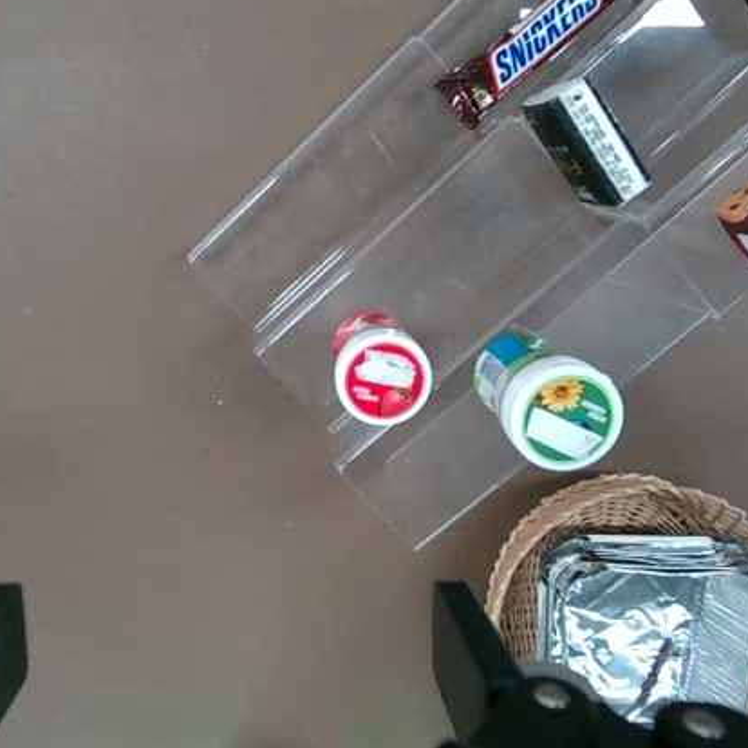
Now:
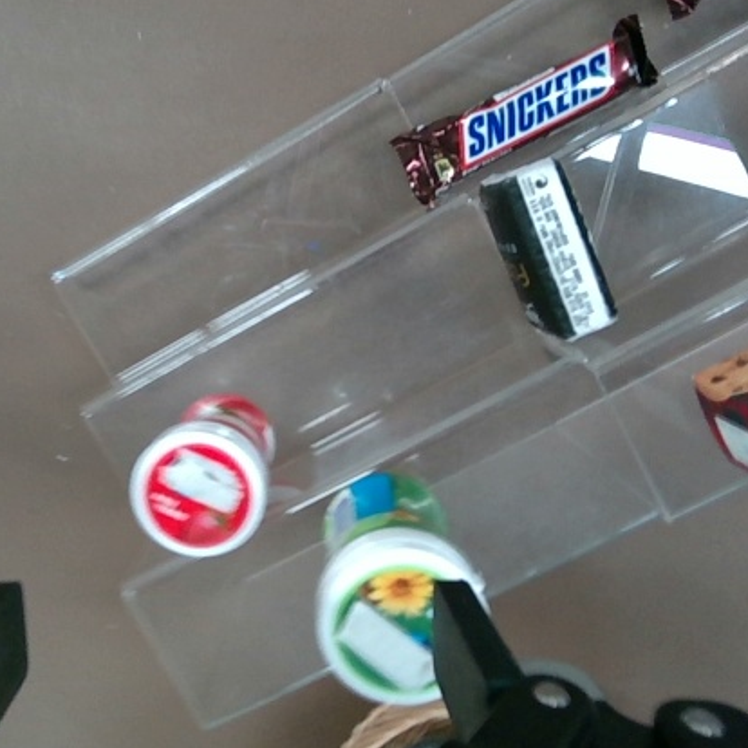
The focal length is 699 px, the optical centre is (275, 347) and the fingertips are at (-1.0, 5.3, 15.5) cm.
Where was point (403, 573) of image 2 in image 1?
[560, 382]
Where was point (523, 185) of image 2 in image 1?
[564, 101]
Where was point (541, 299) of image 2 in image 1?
[592, 181]
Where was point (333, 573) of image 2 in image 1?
[513, 394]
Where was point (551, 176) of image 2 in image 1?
[584, 89]
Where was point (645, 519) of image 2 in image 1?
[701, 320]
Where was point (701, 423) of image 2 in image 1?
[727, 241]
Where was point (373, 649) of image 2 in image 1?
[551, 437]
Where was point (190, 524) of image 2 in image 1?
[383, 403]
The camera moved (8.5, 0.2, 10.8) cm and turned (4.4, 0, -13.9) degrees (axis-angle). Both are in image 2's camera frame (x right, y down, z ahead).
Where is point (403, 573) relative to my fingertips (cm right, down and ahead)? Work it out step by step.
Match in image 1: (560, 382)
Lens distortion: small
Corrected for the turn = (560, 382) rotated by (-4.4, 0, 13.9) degrees = (540, 504)
Shift in x = 540 − 403 = 137 px
Pixels from centre = 540 − 275 = 265 px
Depth = (focal length × move right − pixels from centre × move ahead) ÷ shift = (699 × 8.5 − 265 × 10.8) ÷ 137 = (5941.5 − 2862) ÷ 137 = 3079.5 ÷ 137 = 22.5 cm
Right of the camera = (x − centre x) × depth ÷ focal length = (403 − 275) × 22.5 ÷ 699 = 4.1 cm
Down from the camera = (y − centre y) × depth ÷ focal length = (573 − 347) × 22.5 ÷ 699 = 7.3 cm
From the fingertips = (right, down, depth) − fingertips = (4.1, 7.3, 22.5) − (-1.0, 5.3, 15.5) = (5.1, 2.0, 7.0) cm
Between the fingers? no
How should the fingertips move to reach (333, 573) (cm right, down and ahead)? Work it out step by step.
Match in image 1: (513, 394)
Lens distortion: small
Corrected for the turn = (513, 394) rotated by (-4.4, 0, 13.9) degrees = (491, 504)
Shift in x = 491 − 333 = 158 px
Pixels from centre = 491 − 275 = 216 px
Depth = (focal length × move right − pixels from centre × move ahead) ÷ shift = (699 × 8.5 − 216 × 10.8) ÷ 158 = (5941.5 − 2332.8) ÷ 158 = 3608.7 ÷ 158 = 22.8 cm
Right of the camera = (x − centre x) × depth ÷ focal length = (333 − 275) × 22.8 ÷ 699 = 1.9 cm
Down from the camera = (y − centre y) × depth ÷ focal length = (573 − 347) × 22.8 ÷ 699 = 7.4 cm
From the fingertips = (right, down, depth) − fingertips = (1.9, 7.4, 22.8) − (-1.0, 5.3, 15.5) = (2.9, 2.1, 7.3) cm
Between the fingers? no
